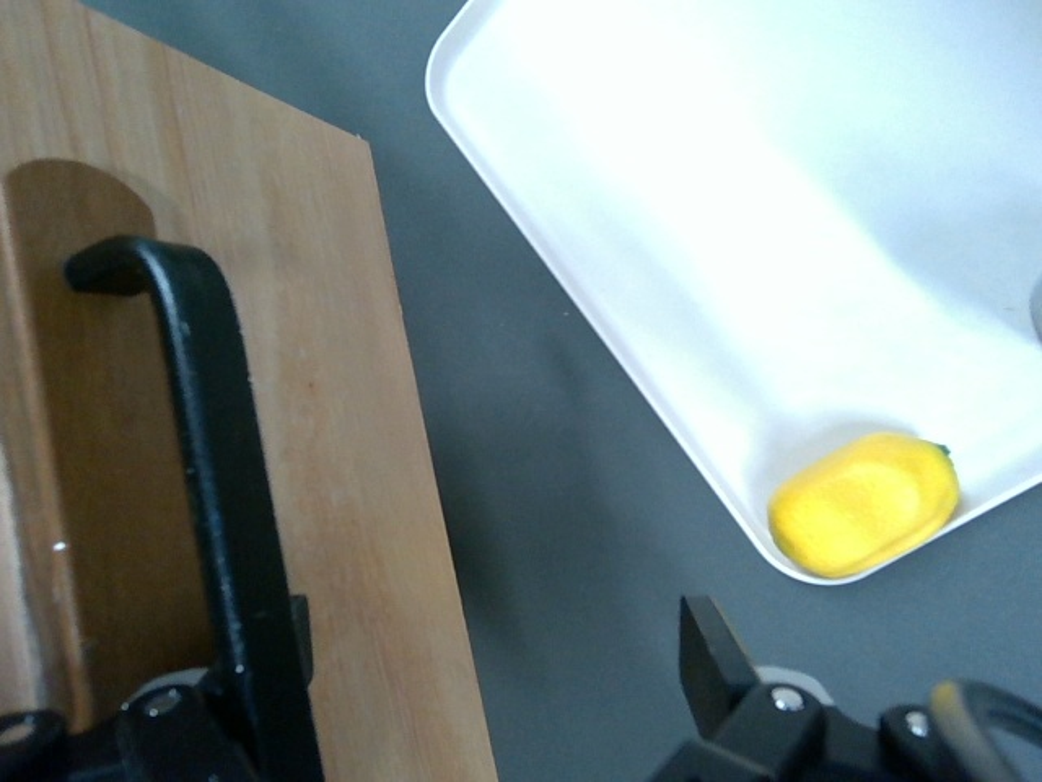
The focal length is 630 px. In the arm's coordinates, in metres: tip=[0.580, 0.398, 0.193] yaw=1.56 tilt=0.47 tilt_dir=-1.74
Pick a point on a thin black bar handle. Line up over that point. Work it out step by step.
Thin black bar handle: at (230, 496)
Where the gripper would land: (687, 467)
Error right in the image ~ -0.014 m
Error up in the image ~ 0.040 m (measured in the arm's xy plane; from this camera angle, the point appears below the landing spot)
Image right, in the arm's axes = (cos(yaw), sin(yaw)) = (cos(1.56), sin(1.56)) = (0.011, 1.000)
Image up, in the arm's axes = (-sin(yaw), cos(yaw)) = (-1.000, 0.011)
Move = error right * image right + error up * image up = -0.014 * (0.011, 1.000) + 0.040 * (-1.000, 0.011) = (-0.040, -0.014) m
Goal = tip + move = (0.580, 0.398) + (-0.040, -0.014) = (0.540, 0.384) m
Distance to move = sqrt((-0.040)**2 + (-0.014)**2) = 0.042 m
Lined up before moving (within 0.02 m)? 0.042 >= 0.02, so no
